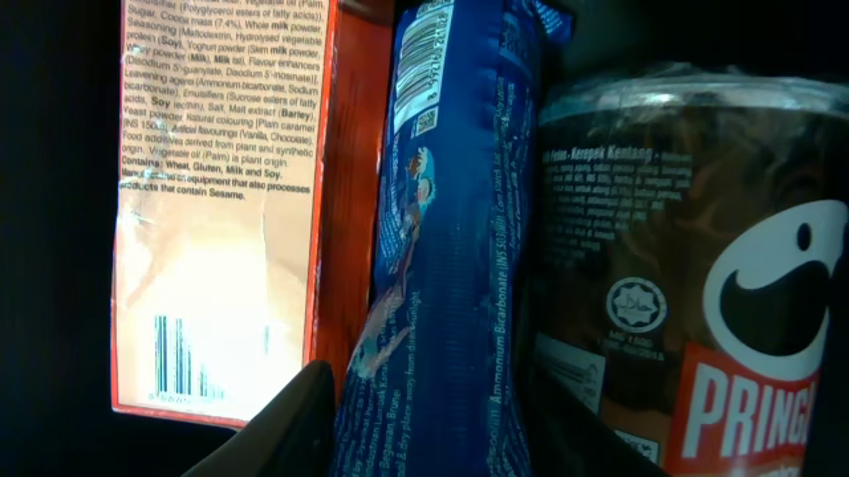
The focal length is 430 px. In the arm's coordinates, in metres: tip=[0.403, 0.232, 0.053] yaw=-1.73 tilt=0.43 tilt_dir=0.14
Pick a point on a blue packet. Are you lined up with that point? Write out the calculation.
Blue packet: pixel (451, 239)
Spot straight below the gripper: (419, 394)
Error right in the picture: about 0.007 m
Error up in the picture: about 0.034 m
Picture right, in the arm's axes = (cos(yaw), sin(yaw)) = (cos(-1.73), sin(-1.73)) = (-0.159, -0.987)
Picture up, in the arm's axes = (-sin(yaw), cos(yaw)) = (0.987, -0.159)
Move = error right * picture right + error up * picture up = 0.007 * (-0.159, -0.987) + 0.034 * (0.987, -0.159) = (0.032, -0.012) m
New position = tip + move = (0.403, 0.232) + (0.032, -0.012) = (0.435, 0.220) m
Length of the move = sqrt(0.032^2 + (-0.012)^2) = 0.034 m
Lined up (within 0.02 m)? 0.034 >= 0.02, so no
